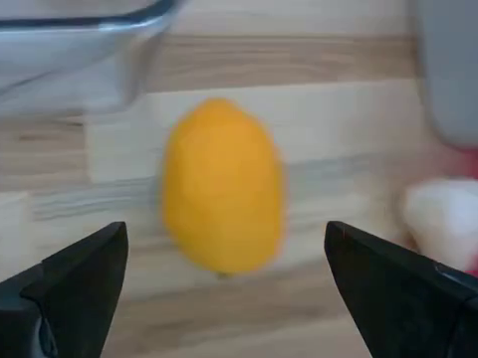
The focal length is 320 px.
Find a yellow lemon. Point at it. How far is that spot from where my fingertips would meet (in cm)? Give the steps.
Where the fingertips would meet: pixel (227, 238), depth ≈ 11.0 cm
Yellow lemon: pixel (222, 184), depth ≈ 12.4 cm
Forward = object depth − fingertip depth = 12.4 − 11.0 = 1.4 cm
Right of the fingertips ≈ 0.0 cm
Down from the fingertips ≈ -1.8 cm
Distance = √(forward² + right² + down²) = √(1.4² + 0.0² + (-1.8)²) = 2.3 cm
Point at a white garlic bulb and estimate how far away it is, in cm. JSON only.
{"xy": [452, 219], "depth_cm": 15.6}
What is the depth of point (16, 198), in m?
0.151
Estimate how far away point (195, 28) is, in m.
0.170
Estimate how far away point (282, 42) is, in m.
0.179
